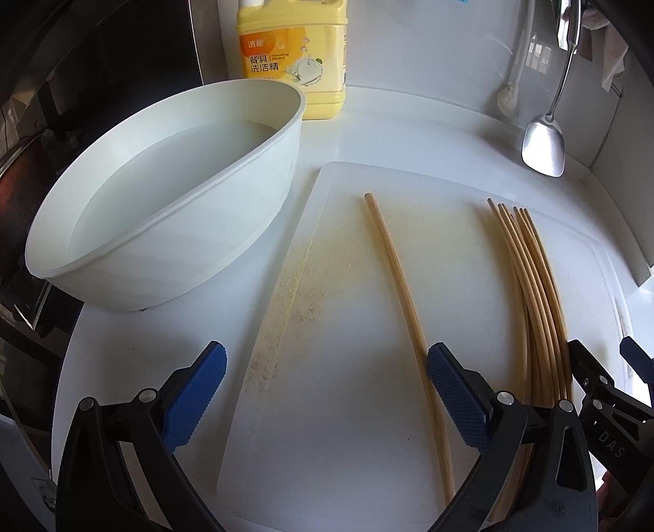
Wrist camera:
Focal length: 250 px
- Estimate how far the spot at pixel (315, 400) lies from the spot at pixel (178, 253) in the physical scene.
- Around 0.099 m
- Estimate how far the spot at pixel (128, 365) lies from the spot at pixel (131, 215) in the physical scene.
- Around 0.128 m
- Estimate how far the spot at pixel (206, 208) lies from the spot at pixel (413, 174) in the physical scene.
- Around 0.184 m
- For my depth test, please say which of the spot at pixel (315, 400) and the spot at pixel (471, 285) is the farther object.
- The spot at pixel (471, 285)
